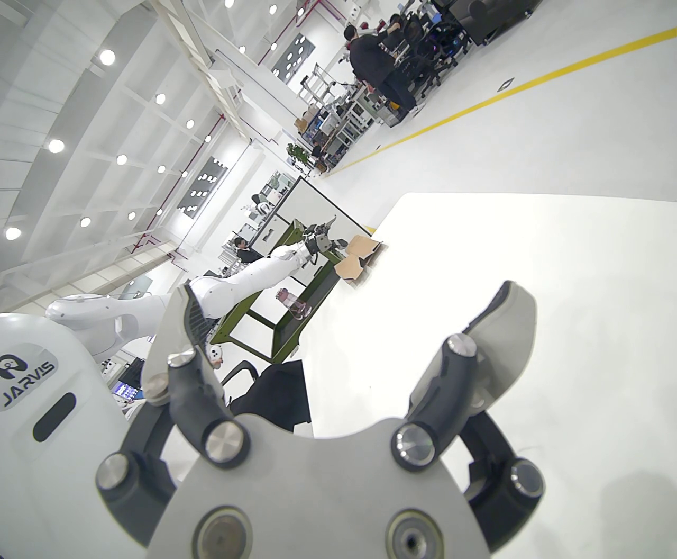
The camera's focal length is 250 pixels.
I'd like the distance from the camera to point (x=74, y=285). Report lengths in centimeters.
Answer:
Roughly 459.5 centimeters from the viewpoint.
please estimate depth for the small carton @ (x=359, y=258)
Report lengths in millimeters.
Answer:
Its depth is about 747 millimeters.
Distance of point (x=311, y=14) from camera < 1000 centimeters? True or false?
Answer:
true
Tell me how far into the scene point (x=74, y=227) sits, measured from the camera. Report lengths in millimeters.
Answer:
It's roughly 4394 millimeters from the lens.
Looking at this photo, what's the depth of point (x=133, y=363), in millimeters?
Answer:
Maybe 4395 millimeters.
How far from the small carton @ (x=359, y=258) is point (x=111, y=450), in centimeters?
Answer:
~63.8 centimeters
